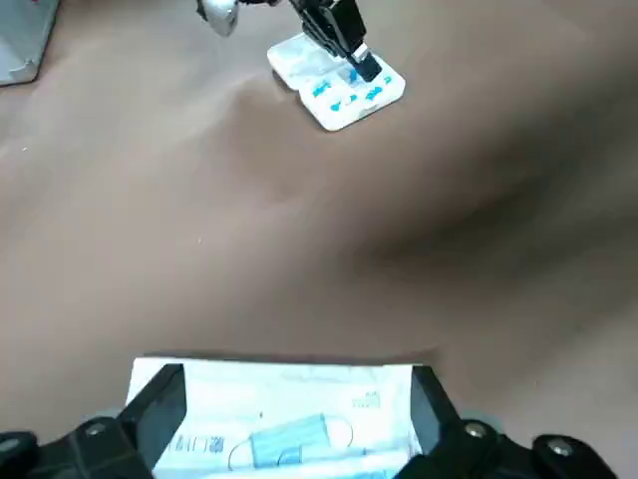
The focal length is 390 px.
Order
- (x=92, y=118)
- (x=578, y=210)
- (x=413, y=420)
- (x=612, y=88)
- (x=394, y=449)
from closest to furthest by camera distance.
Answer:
(x=413, y=420)
(x=394, y=449)
(x=578, y=210)
(x=612, y=88)
(x=92, y=118)

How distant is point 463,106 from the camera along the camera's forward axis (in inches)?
17.17

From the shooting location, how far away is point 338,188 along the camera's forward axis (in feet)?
1.312

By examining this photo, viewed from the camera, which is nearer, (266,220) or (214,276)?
(214,276)

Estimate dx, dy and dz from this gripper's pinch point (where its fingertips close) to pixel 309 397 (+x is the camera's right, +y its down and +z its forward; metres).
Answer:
(0.000, 0.067, 0.142)

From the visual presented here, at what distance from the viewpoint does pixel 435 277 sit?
1.136ft

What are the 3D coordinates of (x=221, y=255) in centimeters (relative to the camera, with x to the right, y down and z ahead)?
(-9.6, 1.1, 37.5)

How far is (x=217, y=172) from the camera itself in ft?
1.386

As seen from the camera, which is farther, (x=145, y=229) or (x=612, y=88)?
(x=612, y=88)

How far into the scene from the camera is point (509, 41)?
47.9 cm

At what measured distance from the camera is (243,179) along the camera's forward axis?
0.415m

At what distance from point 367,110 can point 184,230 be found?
0.238m

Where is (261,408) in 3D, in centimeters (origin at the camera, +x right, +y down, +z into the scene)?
(-4.5, 12.6, 29.6)

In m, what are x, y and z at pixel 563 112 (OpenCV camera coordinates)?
(0.266, -0.146, 0.420)

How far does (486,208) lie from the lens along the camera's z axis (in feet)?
1.227

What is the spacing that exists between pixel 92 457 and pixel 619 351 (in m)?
0.366

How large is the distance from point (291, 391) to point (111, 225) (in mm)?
259

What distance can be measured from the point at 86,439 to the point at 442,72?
495mm

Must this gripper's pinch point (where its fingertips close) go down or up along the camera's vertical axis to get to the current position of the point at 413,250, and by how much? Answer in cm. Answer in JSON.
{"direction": "up", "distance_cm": 4.5}

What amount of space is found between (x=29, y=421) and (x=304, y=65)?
1.443ft

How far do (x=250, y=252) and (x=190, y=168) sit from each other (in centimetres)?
13.2

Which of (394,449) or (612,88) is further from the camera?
(612,88)

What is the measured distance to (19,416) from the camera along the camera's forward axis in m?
0.322

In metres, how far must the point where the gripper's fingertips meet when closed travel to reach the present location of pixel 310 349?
0.175

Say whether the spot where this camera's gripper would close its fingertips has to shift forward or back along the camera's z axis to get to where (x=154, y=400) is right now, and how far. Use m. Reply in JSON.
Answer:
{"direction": "back", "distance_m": 0.041}

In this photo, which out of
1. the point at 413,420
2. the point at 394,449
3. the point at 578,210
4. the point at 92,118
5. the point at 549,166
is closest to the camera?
the point at 413,420

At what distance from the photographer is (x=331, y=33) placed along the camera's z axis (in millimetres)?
401
